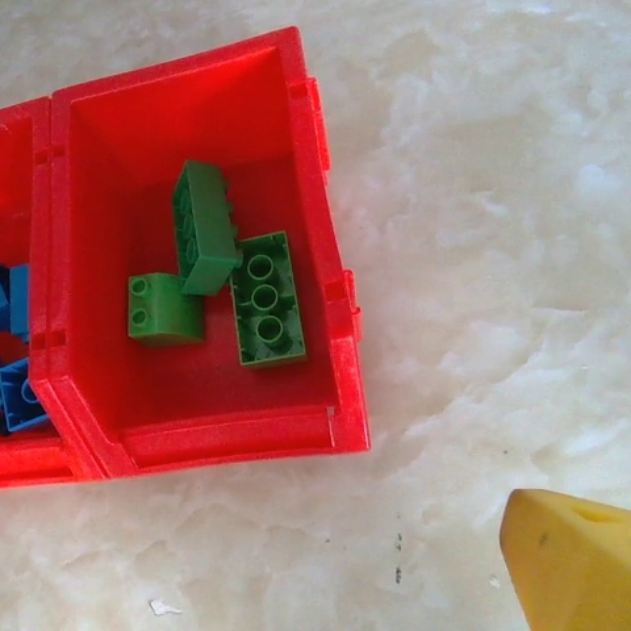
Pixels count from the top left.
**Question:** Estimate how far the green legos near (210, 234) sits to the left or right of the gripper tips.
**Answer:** Left by 0.7 in.

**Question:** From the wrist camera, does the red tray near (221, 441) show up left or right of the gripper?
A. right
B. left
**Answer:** B. left

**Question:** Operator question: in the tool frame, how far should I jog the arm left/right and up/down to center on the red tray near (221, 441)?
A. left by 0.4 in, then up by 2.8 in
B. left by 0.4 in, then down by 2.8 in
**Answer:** B. left by 0.4 in, then down by 2.8 in

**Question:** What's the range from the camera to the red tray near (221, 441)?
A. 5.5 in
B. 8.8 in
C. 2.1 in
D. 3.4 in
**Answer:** B. 8.8 in

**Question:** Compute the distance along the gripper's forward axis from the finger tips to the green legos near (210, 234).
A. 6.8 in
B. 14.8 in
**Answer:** A. 6.8 in

